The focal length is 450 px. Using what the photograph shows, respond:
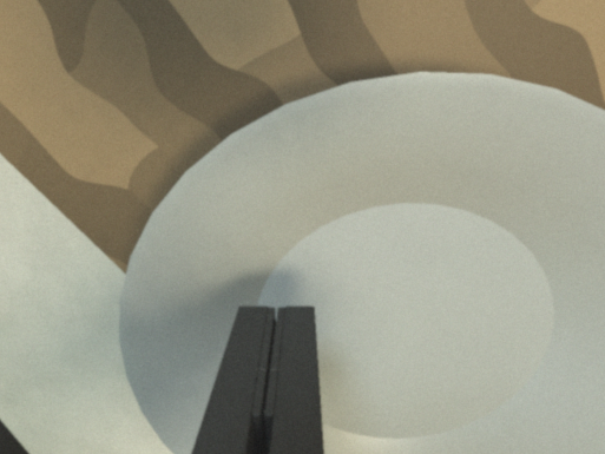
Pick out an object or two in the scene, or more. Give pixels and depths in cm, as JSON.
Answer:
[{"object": "plate", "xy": [433, 283], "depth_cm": 12.5}]

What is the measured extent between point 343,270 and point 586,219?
62 mm

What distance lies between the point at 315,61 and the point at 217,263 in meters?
0.056

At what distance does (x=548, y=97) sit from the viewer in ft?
0.288

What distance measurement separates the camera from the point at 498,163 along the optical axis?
101 millimetres

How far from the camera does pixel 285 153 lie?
0.099m

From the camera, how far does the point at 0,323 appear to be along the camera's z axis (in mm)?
147

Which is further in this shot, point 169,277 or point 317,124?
point 169,277

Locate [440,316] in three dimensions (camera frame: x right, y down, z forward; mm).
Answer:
(40, 26, 130)

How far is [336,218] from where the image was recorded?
118 mm

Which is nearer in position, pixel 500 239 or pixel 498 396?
pixel 500 239

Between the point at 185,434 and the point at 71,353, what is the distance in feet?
0.156

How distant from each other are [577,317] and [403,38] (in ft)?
0.299

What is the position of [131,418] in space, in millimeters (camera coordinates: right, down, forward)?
(-61, 69, 165)

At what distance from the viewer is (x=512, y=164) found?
10.0 centimetres

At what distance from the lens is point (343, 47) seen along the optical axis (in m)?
0.102

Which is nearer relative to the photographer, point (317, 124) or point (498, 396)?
point (317, 124)

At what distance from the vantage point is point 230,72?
0.348 ft
